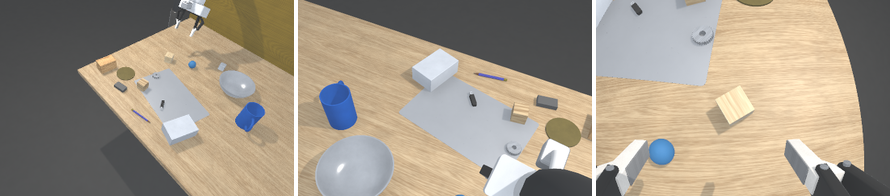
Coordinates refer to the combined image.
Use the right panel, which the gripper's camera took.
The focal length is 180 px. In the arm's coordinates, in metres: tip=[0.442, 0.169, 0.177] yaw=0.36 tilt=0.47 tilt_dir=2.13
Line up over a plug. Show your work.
Plug: at (636, 8)
Where the gripper would land: (727, 143)
Gap right in the image ≈ -0.189 m
Gap up in the image ≈ 0.274 m
Image right, in the arm's axes = (cos(yaw), sin(yaw)) = (cos(0.36), sin(0.36)) = (0.936, 0.352)
Image up, in the arm's axes = (-sin(yaw), cos(yaw)) = (-0.352, 0.936)
Move = gap right × image right + gap up × image up = -0.189 × (0.936, 0.352) + 0.274 × (-0.352, 0.936) = (-0.273, 0.190) m
New position = tip + move = (0.442, 0.169) + (-0.273, 0.190) = (0.169, 0.359) m
Length of the move = √((-0.273)² + 0.190²) = 0.333 m
Already lined up (within 0.02 m)? 0.333 ≥ 0.02, so no
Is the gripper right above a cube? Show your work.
Cube: at (735, 106)
Where the gripper would land: (727, 143)
Gap right in the image ≈ 0.012 m
Gap up in the image ≈ 0.050 m
Image right, in the arm's axes = (cos(yaw), sin(yaw)) = (cos(0.36), sin(0.36)) = (0.936, 0.352)
Image up, in the arm's axes = (-sin(yaw), cos(yaw)) = (-0.352, 0.936)
Move = gap right × image right + gap up × image up = 0.012 × (0.936, 0.352) + 0.050 × (-0.352, 0.936) = (-0.006, 0.051) m
New position = tip + move = (0.442, 0.169) + (-0.006, 0.051) = (0.436, 0.220) m
Length of the move = √((-0.006)² + 0.051²) = 0.051 m
Lined up (within 0.02 m)? 0.051 ≥ 0.02, so no
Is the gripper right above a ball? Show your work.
Ball: at (661, 152)
Where the gripper would land: (727, 143)
Gap right in the image ≈ -0.089 m
Gap up in the image ≈ -0.012 m
Image right, in the arm's axes = (cos(yaw), sin(yaw)) = (cos(0.36), sin(0.36)) = (0.936, 0.352)
Image up, in the arm's axes = (-sin(yaw), cos(yaw)) = (-0.352, 0.936)
Move = gap right × image right + gap up × image up = -0.089 × (0.936, 0.352) + (-0.012) × (-0.352, 0.936) = (-0.079, -0.043) m
New position = tip + move = (0.442, 0.169) + (-0.079, -0.043) = (0.363, 0.126) m
Length of the move = √((-0.079)² + (-0.043)²) = 0.090 m
Lined up (within 0.02 m)? 0.090 ≥ 0.02, so no
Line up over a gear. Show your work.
Gear: at (704, 38)
Where the gripper would land: (727, 143)
Gap right in the image ≈ -0.036 m
Gap up in the image ≈ 0.174 m
Image right, in the arm's axes = (cos(yaw), sin(yaw)) = (cos(0.36), sin(0.36)) = (0.936, 0.352)
Image up, in the arm's axes = (-sin(yaw), cos(yaw)) = (-0.352, 0.936)
Move = gap right × image right + gap up × image up = -0.036 × (0.936, 0.352) + 0.174 × (-0.352, 0.936) = (-0.095, 0.150) m
New position = tip + move = (0.442, 0.169) + (-0.095, 0.150) = (0.347, 0.319) m
Length of the move = √((-0.095)² + 0.150²) = 0.178 m
Already lined up (within 0.02 m)? 0.178 ≥ 0.02, so no
